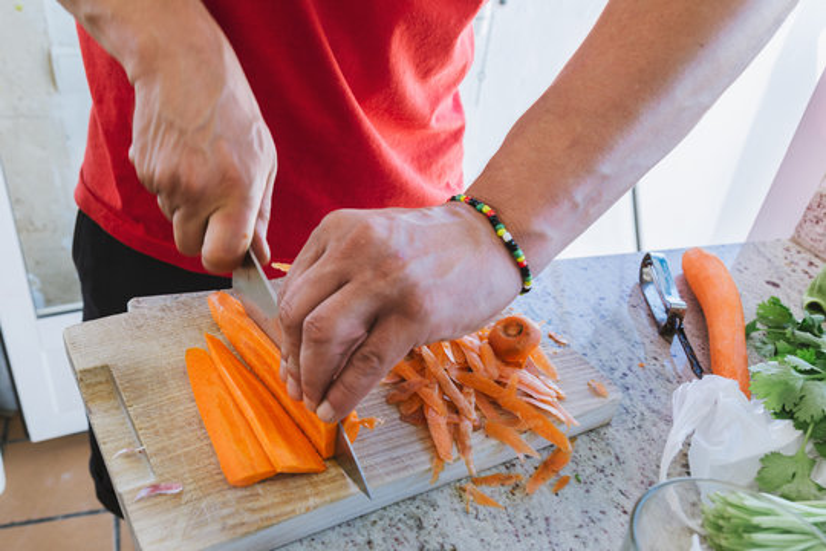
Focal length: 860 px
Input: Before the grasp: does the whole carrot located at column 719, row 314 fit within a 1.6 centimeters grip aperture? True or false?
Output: False
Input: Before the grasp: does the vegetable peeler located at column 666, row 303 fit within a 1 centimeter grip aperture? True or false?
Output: False
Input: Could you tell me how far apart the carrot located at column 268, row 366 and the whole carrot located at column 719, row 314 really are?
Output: 38.7 centimeters
